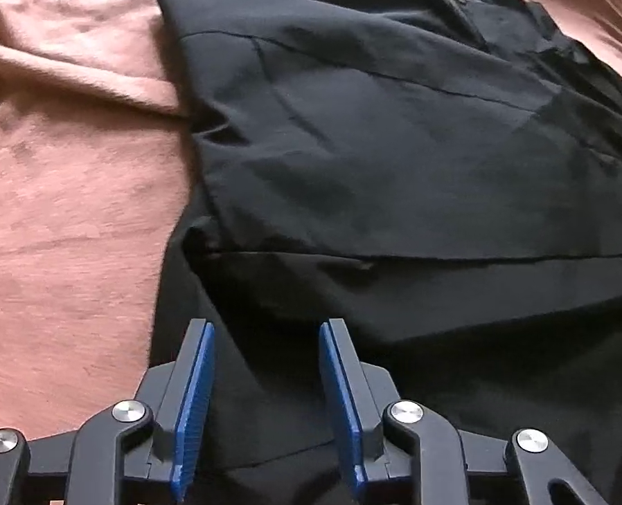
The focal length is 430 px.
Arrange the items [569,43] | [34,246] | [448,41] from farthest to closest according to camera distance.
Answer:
[569,43]
[448,41]
[34,246]

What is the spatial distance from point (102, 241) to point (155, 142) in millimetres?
60

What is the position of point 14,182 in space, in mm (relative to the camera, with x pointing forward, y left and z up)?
(162, 138, 30)

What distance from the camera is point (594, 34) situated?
0.468 meters

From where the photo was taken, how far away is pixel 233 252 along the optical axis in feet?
0.490

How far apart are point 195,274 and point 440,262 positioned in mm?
103

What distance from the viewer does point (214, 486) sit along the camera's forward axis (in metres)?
0.113

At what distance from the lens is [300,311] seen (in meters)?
0.152

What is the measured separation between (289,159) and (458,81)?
0.510 ft

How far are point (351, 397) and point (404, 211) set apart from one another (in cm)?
11.5

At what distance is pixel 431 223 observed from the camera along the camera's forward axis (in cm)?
18.9

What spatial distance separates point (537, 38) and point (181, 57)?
1.152ft

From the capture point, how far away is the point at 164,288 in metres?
0.140

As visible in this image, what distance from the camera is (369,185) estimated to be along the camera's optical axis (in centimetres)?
18.6

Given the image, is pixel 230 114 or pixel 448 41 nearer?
pixel 230 114

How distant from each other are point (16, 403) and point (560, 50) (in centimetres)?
49.5

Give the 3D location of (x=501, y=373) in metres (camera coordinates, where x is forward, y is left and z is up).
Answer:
(0.168, -0.084, -0.054)

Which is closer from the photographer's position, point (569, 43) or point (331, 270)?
point (331, 270)

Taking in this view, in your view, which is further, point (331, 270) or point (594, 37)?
point (594, 37)

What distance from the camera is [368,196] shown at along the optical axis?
0.599 ft

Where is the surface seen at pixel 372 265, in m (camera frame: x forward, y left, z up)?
(0.167, -0.024, -0.005)

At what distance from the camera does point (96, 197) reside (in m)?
0.171

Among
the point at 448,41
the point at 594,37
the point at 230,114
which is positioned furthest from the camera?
the point at 594,37
